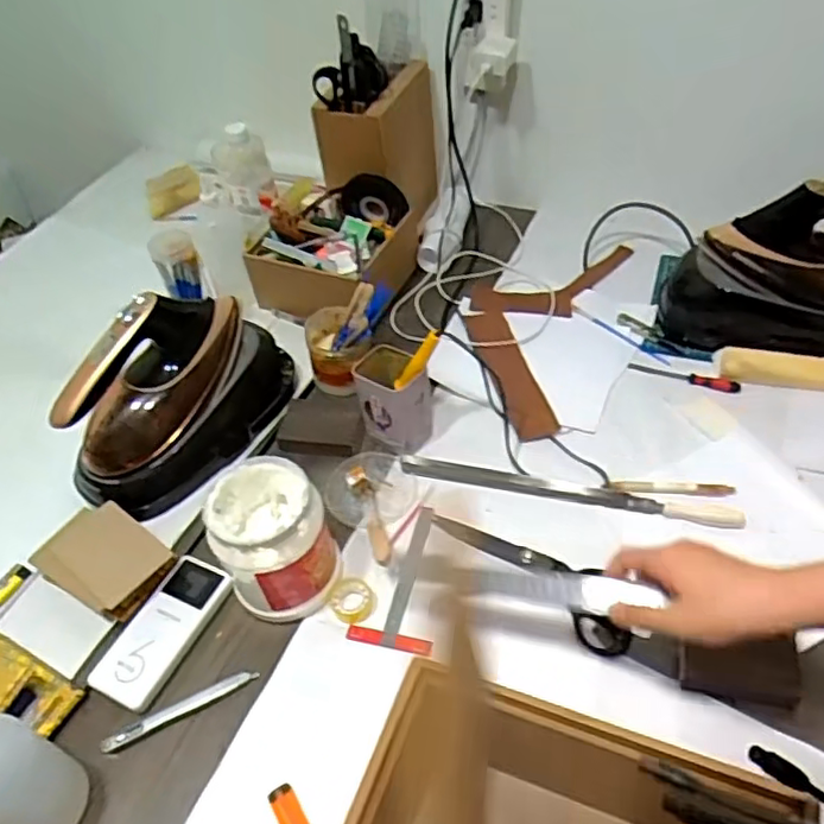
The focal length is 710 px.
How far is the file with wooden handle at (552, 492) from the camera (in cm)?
79.9
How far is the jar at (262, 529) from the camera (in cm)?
70.6
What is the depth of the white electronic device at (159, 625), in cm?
72.5
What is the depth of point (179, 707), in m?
0.681
